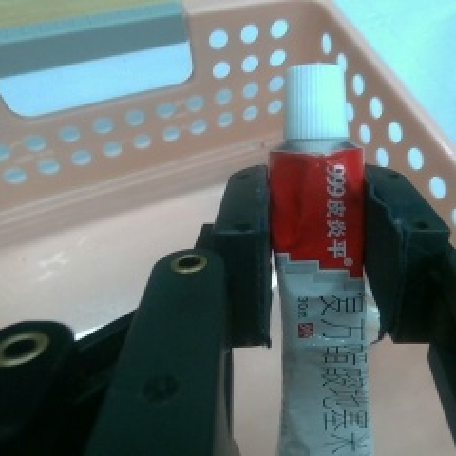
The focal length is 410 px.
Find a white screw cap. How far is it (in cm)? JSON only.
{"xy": [316, 120], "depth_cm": 10.3}
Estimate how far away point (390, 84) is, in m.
0.163
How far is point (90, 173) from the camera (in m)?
0.208
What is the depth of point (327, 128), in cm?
10.3
